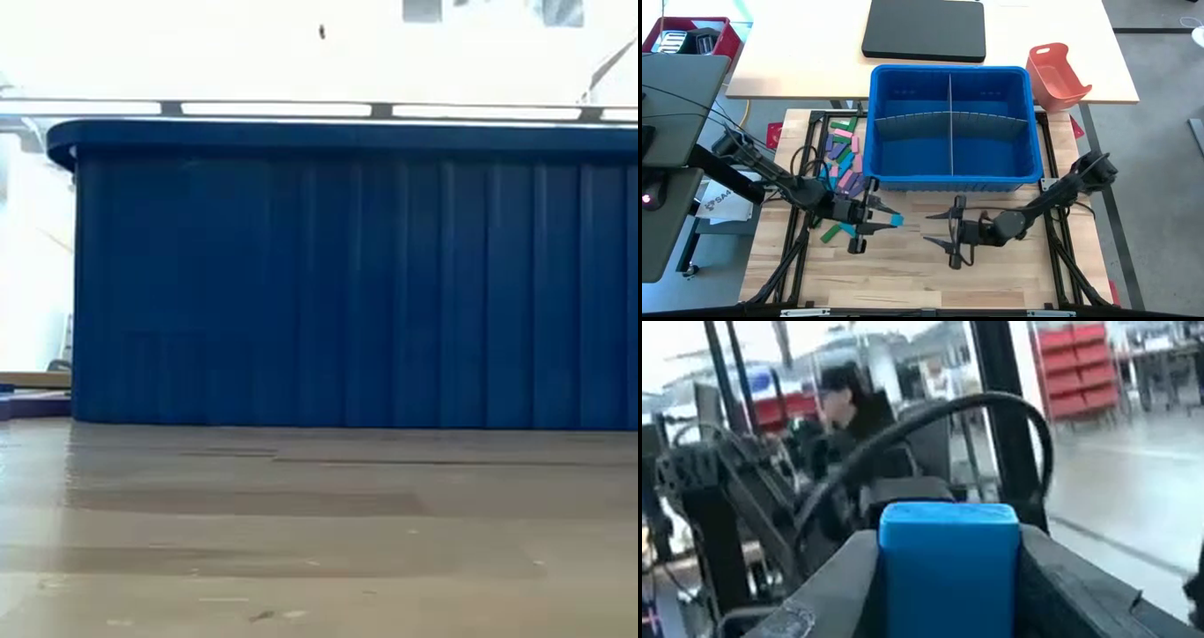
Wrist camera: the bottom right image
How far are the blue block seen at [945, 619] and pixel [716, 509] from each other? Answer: about 19.8 inches
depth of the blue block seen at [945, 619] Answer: about 4.0 inches
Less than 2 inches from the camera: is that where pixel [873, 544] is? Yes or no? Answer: no
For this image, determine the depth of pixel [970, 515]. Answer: about 4.0 inches
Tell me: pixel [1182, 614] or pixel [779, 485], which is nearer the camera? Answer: pixel [1182, 614]
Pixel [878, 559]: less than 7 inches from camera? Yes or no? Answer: yes
